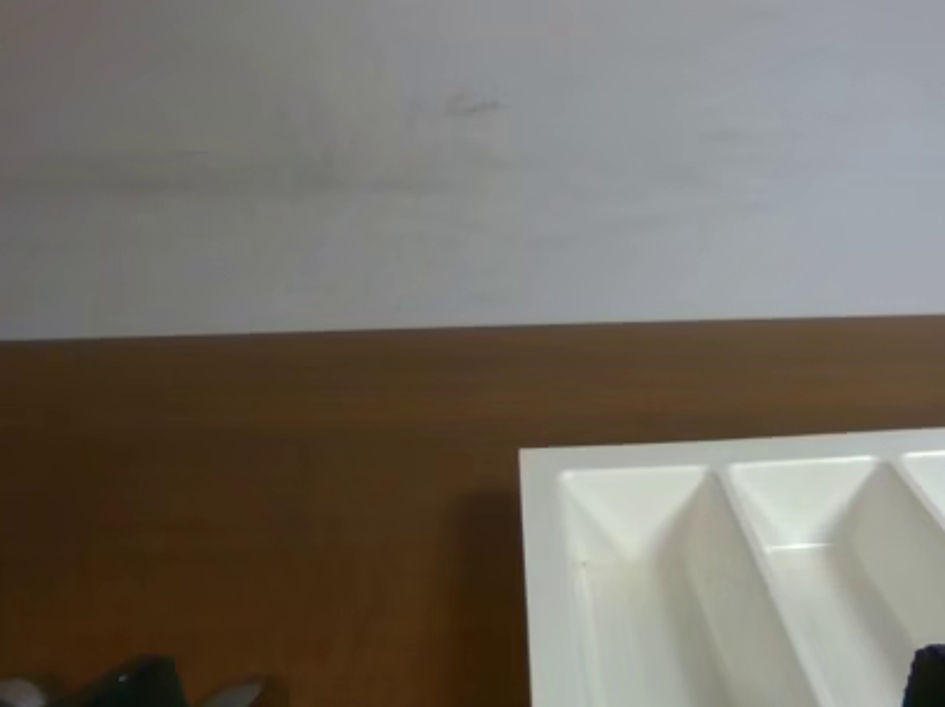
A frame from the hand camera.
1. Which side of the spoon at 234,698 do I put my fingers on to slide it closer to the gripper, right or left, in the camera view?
left
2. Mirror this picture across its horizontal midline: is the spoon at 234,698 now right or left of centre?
left
